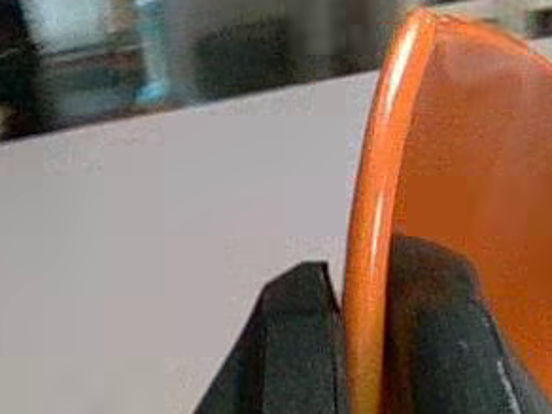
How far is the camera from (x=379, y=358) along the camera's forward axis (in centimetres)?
7.5

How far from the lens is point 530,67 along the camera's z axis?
0.438 feet

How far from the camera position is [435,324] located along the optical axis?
7.2 cm

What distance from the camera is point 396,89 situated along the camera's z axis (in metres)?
0.091

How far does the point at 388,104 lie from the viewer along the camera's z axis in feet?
0.293

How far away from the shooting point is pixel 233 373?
74 mm

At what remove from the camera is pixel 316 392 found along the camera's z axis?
0.224 ft

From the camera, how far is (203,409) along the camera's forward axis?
0.073m

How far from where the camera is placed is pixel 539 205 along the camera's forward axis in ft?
0.509
